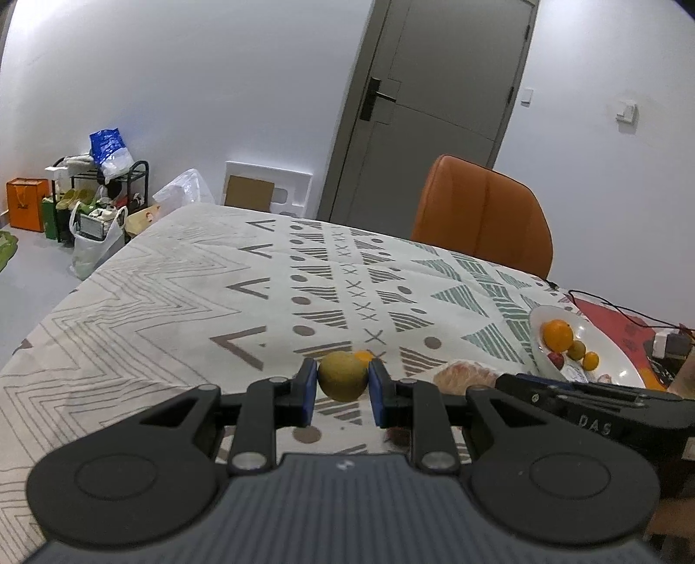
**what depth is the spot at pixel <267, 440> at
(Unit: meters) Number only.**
0.067

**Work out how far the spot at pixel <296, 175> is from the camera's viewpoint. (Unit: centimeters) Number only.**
158.2

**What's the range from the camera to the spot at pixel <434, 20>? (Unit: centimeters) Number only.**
118.2

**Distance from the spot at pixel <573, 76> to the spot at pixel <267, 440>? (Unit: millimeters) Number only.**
1706

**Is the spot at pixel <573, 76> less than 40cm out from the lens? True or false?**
false

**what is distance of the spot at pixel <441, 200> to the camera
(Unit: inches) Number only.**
27.9

